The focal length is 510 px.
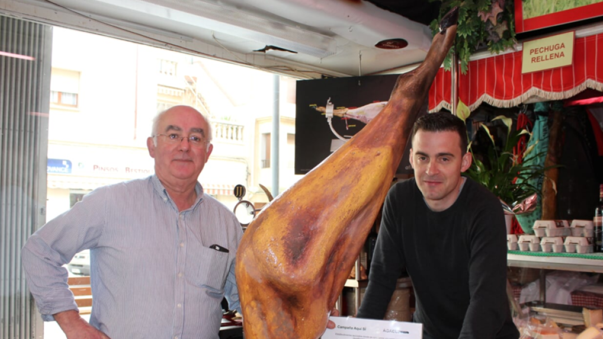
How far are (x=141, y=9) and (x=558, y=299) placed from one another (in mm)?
3189

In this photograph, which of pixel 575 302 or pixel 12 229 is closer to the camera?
pixel 575 302

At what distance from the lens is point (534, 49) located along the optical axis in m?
3.60

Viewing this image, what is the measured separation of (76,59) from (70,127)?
50.9 inches

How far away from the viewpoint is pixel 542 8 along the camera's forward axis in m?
3.46

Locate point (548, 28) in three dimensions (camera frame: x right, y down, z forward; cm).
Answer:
(171, -97, 353)

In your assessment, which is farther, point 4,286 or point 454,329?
point 4,286

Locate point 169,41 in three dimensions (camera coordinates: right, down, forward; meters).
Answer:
(-1.08, -1.06, 4.28)

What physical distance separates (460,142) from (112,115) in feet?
32.0

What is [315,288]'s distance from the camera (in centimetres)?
85

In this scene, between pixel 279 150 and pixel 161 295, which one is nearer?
pixel 161 295

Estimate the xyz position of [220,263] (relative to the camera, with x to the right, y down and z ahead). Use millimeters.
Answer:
(-313, 363, 1986)

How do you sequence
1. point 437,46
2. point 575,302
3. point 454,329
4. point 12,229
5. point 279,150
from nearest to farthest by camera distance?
1. point 437,46
2. point 454,329
3. point 575,302
4. point 12,229
5. point 279,150

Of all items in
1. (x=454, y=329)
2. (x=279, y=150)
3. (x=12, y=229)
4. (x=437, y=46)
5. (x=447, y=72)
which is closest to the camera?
(x=437, y=46)

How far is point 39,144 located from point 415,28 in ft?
9.72

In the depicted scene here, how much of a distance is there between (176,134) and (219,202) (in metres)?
0.40

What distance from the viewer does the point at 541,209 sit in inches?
148

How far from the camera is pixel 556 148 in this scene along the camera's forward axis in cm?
369

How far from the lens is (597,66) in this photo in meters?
3.33

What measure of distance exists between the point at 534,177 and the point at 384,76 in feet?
6.28

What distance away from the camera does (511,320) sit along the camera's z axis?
1.92 meters

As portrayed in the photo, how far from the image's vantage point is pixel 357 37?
3976mm

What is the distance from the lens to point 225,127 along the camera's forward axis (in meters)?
11.6
